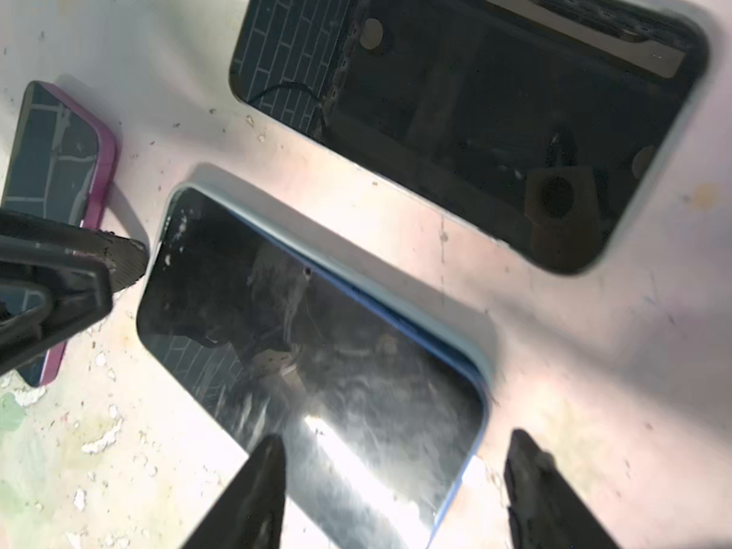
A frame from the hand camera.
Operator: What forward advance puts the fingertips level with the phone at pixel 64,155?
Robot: 0.134 m
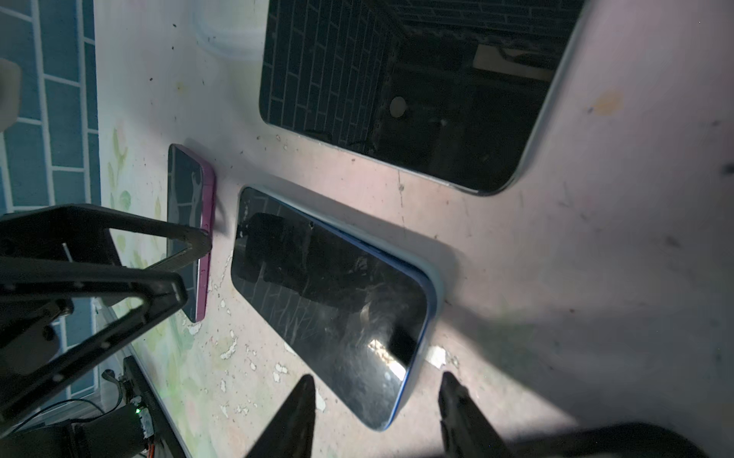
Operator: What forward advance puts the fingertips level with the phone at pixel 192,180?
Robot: 0.148 m
